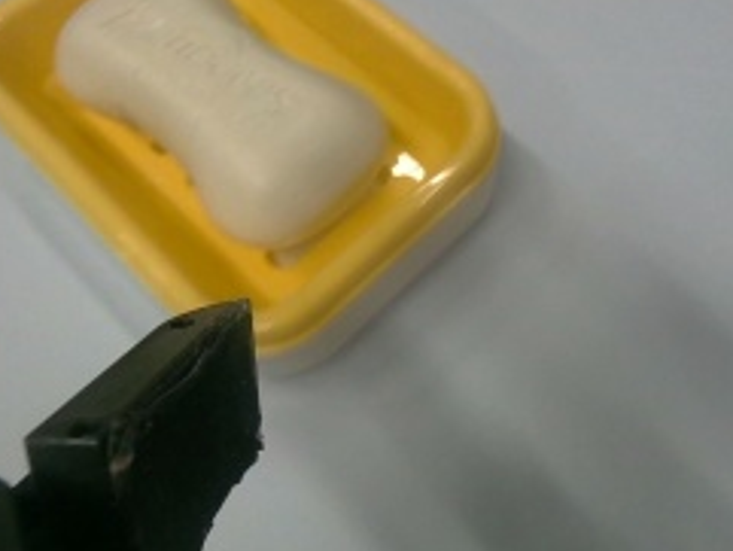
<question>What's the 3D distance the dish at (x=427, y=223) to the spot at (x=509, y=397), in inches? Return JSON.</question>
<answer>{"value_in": 2.1}</answer>
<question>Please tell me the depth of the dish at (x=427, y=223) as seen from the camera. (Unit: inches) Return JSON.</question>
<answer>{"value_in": 6.3}</answer>
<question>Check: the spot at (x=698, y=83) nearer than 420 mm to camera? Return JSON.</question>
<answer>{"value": true}</answer>
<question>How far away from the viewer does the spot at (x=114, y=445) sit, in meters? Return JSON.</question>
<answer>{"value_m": 0.066}</answer>
